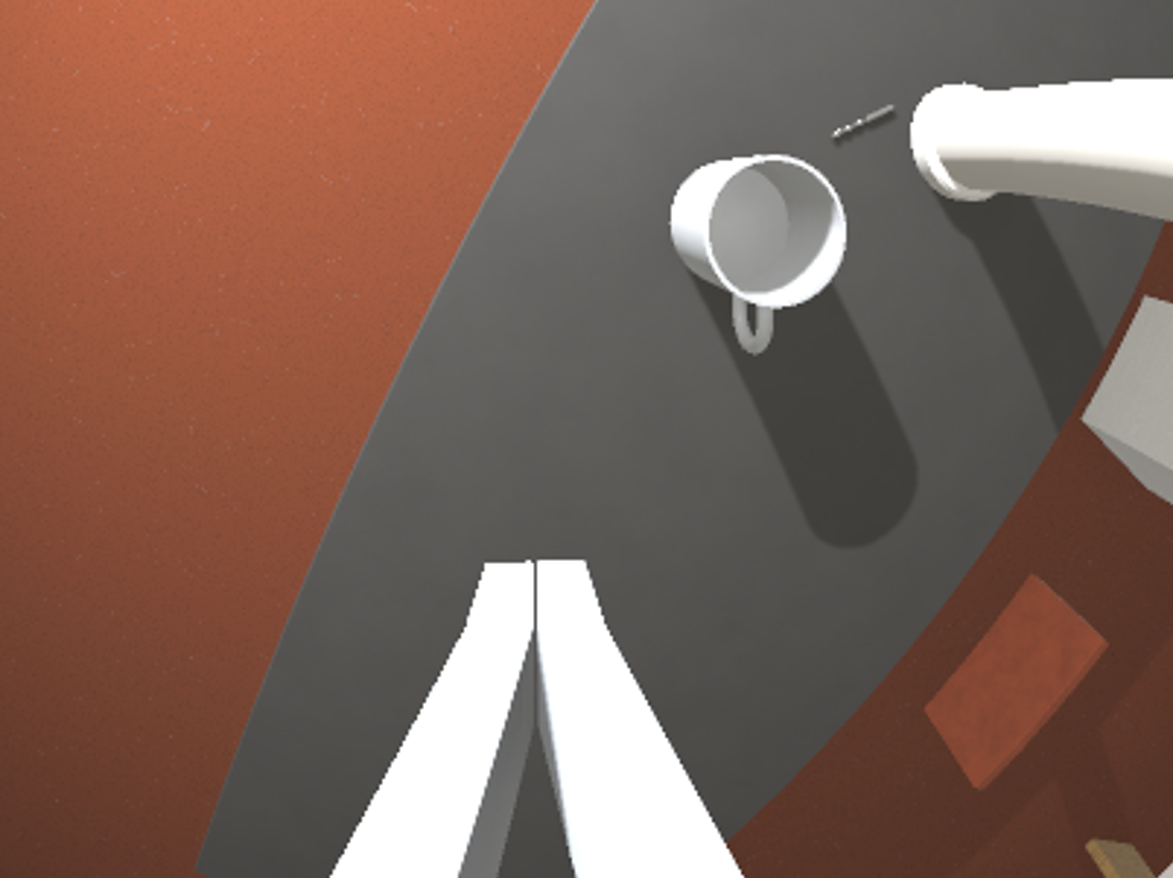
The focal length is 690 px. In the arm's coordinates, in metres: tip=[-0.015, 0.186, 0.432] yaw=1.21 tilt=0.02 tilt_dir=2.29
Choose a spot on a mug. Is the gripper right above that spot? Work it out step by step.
Mug: at (760, 234)
Where the gripper would land: (528, 300)
Gap right in the picture ~ 0.162 m
Gap up in the picture ~ 0.049 m
Picture right, in the arm's axes = (cos(yaw), sin(yaw)) = (cos(1.21), sin(1.21)) = (0.353, 0.936)
Picture up, in the arm's axes = (-sin(yaw), cos(yaw)) = (-0.936, 0.353)
Move = gap right * picture right + gap up * picture up = 0.162 * (0.353, 0.936) + 0.049 * (-0.936, 0.353) = (0.011, 0.169) m
New position = tip + move = (-0.015, 0.186) + (0.011, 0.169) = (-0.004, 0.355) m
Length of the move = sqrt(0.011**2 + 0.169**2) = 0.169 m
Lined up (within 0.02 m)? 0.169 >= 0.02, so no
